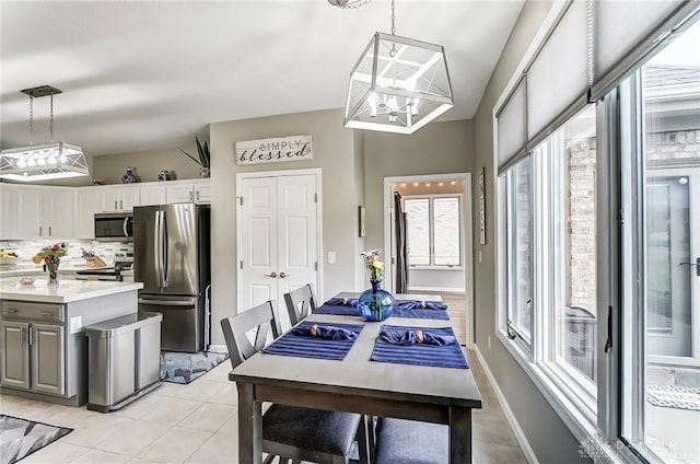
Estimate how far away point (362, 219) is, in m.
3.809
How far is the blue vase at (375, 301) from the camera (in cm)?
193.7
